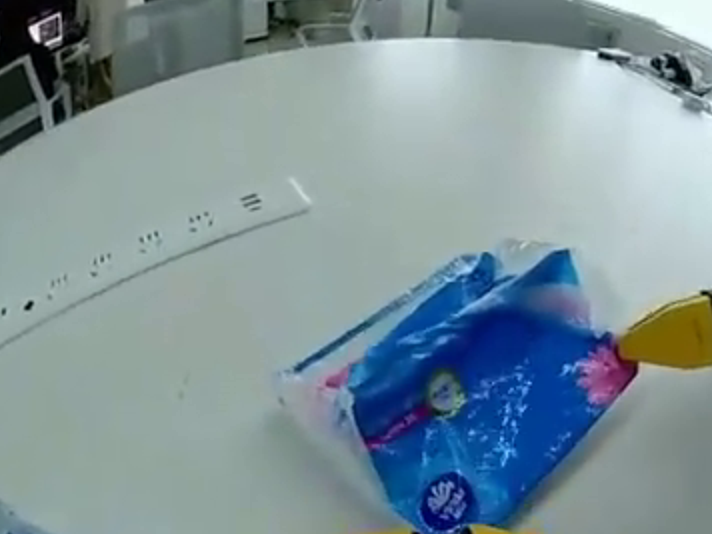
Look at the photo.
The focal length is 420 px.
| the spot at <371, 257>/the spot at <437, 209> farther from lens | spot at <437, 209> |
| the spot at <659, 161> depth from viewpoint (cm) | 41.5 |
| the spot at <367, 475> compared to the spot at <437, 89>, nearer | spot at <367, 475> |
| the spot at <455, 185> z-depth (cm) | 33.3 |
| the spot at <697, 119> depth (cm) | 64.5 |
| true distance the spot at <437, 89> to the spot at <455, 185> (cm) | 27.9 |
